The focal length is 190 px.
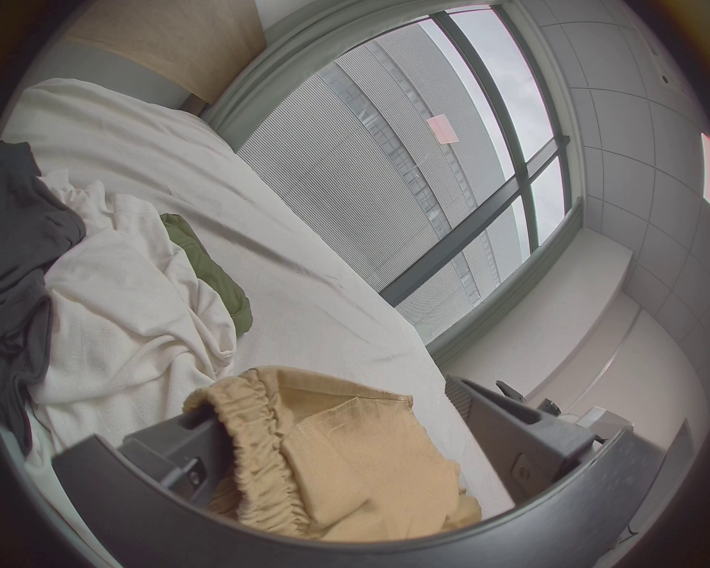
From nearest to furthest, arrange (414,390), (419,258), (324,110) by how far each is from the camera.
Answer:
(414,390) → (324,110) → (419,258)

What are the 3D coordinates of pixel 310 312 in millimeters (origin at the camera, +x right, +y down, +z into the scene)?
(-83, 52, 357)

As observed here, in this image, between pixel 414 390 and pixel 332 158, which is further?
pixel 332 158

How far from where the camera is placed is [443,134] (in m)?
0.99

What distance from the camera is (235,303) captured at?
180 mm

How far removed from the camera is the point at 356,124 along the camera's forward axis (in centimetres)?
88.2

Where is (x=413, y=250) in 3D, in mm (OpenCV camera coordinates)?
(442, -255, 1397)

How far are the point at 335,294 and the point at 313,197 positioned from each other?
746 mm

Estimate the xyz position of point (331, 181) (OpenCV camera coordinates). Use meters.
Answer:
(-0.133, -0.595, 1.015)

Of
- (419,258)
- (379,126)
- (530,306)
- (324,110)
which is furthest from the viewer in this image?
(530,306)

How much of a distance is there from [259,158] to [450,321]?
6.488ft

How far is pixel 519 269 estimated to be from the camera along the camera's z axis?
156.3cm

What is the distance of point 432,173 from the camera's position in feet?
3.68

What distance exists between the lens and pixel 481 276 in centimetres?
156.3

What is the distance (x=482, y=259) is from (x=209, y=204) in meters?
1.83

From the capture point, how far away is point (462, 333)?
1669 mm

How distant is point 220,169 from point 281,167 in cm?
56.8

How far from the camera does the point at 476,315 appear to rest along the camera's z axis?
63.75 inches

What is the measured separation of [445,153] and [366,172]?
581 millimetres

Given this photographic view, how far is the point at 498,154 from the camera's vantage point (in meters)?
1.12

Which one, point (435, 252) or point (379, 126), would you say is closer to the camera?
point (379, 126)

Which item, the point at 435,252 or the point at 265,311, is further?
the point at 435,252

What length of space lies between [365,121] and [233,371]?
1.26m
